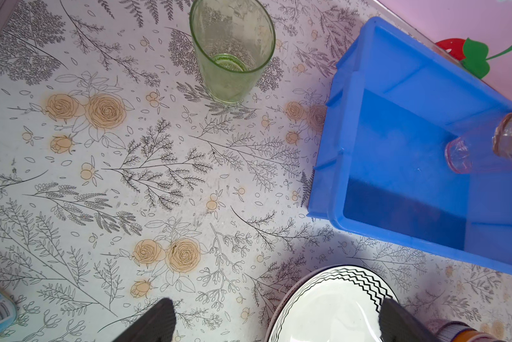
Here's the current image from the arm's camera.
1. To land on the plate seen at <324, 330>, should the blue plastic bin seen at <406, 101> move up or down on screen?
down
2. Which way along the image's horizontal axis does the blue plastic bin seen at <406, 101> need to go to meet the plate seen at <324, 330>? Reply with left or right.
left
